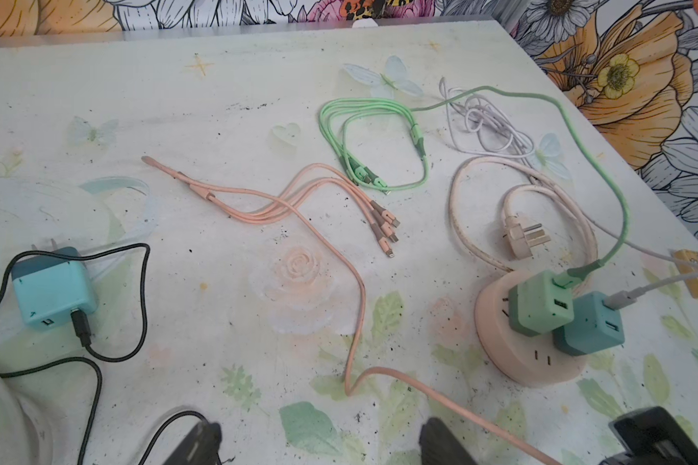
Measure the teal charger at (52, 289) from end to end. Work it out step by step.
Actual span ≈ 4.8 cm
Edges: (41, 255), (64, 322)
Span in pixels = √((64 - 41)² + (322 - 255)²) = 71 px
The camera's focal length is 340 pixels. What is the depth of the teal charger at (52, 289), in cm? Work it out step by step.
Depth = focal length · actual span / span in pixels = 340 · 4.8 / 71 = 23.0 cm
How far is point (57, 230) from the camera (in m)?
0.287
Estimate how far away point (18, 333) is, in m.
0.247
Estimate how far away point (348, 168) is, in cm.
38.1
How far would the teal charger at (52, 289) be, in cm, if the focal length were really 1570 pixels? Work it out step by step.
Depth = focal length · actual span / span in pixels = 1570 · 4.8 / 71 = 106.1 cm
